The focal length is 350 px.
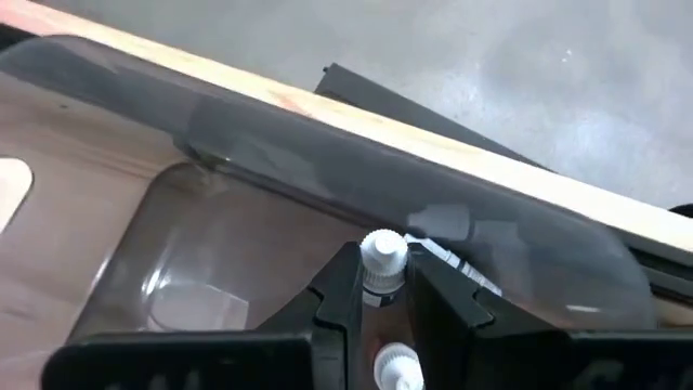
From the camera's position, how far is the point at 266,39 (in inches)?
46.61

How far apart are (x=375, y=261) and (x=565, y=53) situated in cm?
138.6

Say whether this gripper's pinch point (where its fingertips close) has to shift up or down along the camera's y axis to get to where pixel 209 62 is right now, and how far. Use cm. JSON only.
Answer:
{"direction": "up", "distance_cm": 9.3}

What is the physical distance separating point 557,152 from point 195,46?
123.7cm

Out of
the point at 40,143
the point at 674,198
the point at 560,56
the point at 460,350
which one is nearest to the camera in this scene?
the point at 460,350

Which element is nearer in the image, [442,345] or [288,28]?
[442,345]

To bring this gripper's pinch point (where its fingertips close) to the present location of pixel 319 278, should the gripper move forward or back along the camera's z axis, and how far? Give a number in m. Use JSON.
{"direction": "back", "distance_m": 0.030}

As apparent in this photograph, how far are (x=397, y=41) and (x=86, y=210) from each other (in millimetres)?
1178

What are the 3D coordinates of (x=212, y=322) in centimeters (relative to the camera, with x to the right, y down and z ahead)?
(-6.4, 5.7, 16.0)

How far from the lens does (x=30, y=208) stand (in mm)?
173

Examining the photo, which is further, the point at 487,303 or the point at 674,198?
the point at 674,198

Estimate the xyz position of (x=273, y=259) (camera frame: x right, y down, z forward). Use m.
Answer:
(-0.037, 0.029, 0.167)

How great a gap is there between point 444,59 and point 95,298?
1.206 m

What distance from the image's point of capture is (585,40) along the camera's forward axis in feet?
3.875

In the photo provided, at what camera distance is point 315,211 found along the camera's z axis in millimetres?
172

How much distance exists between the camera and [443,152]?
0.176 metres

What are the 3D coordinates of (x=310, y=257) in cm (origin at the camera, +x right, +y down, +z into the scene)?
(-2.0, 2.8, 16.7)

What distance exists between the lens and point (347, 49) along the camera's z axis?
1.176 metres

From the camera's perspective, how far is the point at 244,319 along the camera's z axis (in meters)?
0.160

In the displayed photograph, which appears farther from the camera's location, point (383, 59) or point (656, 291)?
point (383, 59)

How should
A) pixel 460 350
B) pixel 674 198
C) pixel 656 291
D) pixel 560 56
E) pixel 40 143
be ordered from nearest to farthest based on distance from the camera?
pixel 460 350 < pixel 656 291 < pixel 40 143 < pixel 674 198 < pixel 560 56

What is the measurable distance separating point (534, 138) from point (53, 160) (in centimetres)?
119.2

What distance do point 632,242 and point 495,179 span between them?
2.48 inches

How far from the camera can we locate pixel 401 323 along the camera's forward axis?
0.522 ft

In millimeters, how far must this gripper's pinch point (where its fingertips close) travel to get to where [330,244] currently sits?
63

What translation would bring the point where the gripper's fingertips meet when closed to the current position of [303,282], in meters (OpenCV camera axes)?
(-0.033, 0.021, 0.055)

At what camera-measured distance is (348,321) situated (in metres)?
0.064
